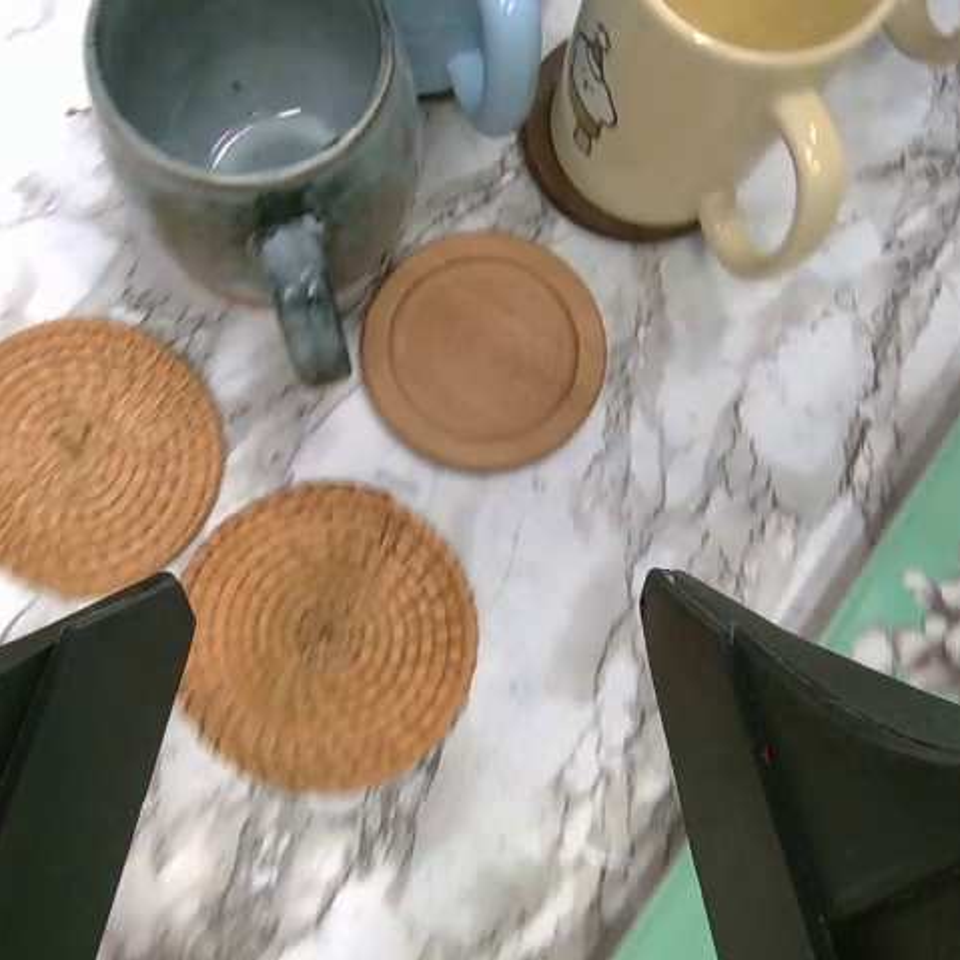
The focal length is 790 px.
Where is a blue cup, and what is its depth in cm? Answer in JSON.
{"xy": [465, 51], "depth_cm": 27.2}
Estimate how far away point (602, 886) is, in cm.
27.5
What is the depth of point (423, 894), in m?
0.271
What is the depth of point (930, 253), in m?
0.309
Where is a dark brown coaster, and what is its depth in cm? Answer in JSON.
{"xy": [562, 195], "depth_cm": 29.6}
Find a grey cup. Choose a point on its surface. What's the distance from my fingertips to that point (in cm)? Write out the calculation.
Where the fingertips would meet: at (414, 589), depth ~ 14.9 cm
Grey cup: at (259, 119), depth ~ 28.1 cm
Ahead = object depth - fingertip depth = 28.1 - 14.9 = 13.2 cm
Right of the fingertips ~ -6.2 cm
Down from the fingertips ~ -15.3 cm
Distance = sqrt(ahead**2 + right**2 + down**2) = sqrt(13.2**2 + (-6.2)**2 + (-15.3)**2) = 21.1 cm
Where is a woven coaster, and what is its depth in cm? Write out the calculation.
Pixel: (331, 666)
Opposite edges: (328, 788), (333, 484)
Size in pixels = sqrt((333 - 328)**2 + (788 - 484)**2) = 304 px
Physical size ~ 10.5 cm
Distance = focal length * physical size / size in pixels = 790 * 10.5 / 304 = 27.3 cm
